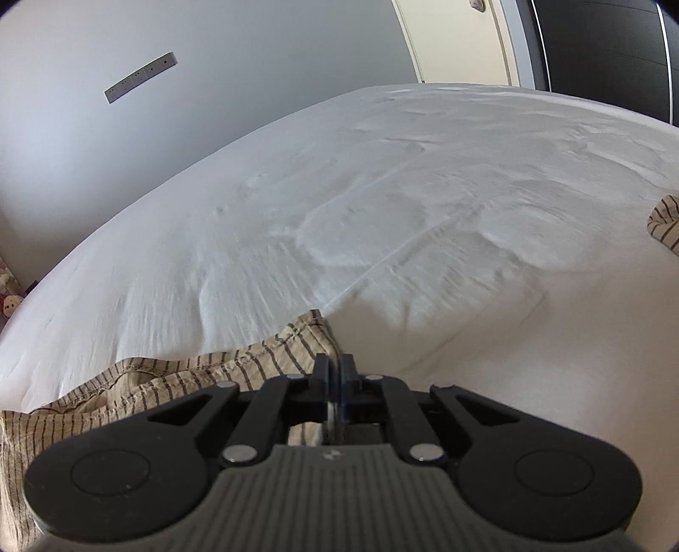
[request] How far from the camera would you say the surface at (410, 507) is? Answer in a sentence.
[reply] The range from the camera to the surface at (410, 507) is 4 cm.
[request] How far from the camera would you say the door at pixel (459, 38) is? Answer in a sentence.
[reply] The range from the camera to the door at pixel (459, 38) is 128 cm.
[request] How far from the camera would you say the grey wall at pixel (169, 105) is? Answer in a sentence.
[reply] The range from the camera to the grey wall at pixel (169, 105) is 128 cm.
